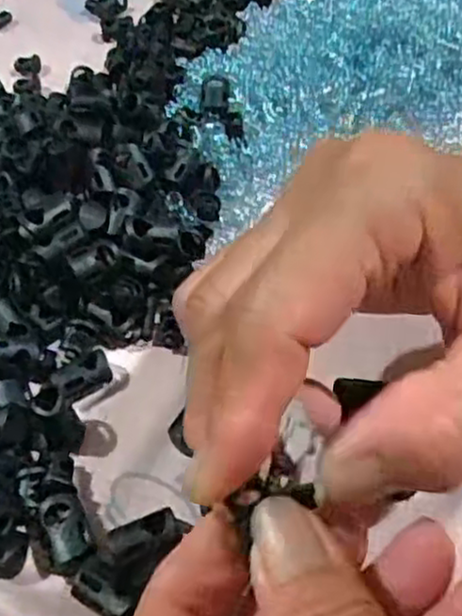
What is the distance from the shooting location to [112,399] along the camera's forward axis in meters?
0.250

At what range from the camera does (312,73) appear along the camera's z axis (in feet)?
1.077

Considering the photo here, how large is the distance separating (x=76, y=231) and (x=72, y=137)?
4.7 centimetres

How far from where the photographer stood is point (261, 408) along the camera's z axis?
160 mm

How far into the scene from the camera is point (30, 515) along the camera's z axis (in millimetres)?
220

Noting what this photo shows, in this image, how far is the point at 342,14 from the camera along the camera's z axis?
350 mm

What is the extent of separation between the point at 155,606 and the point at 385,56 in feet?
0.866

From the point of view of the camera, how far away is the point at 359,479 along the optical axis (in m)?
0.164

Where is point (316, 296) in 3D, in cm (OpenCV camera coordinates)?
(1.9, -0.3, 15.5)

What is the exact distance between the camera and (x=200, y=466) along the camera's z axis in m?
0.165

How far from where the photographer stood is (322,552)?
0.159m

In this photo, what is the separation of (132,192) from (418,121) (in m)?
0.139

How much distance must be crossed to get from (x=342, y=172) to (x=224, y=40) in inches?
9.24

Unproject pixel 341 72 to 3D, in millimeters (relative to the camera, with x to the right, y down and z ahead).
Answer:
(53, -112, 327)

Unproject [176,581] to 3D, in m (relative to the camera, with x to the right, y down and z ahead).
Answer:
(-0.012, 0.059, 0.166)

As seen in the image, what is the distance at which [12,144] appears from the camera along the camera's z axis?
28.4 centimetres

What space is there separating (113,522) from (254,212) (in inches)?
5.35
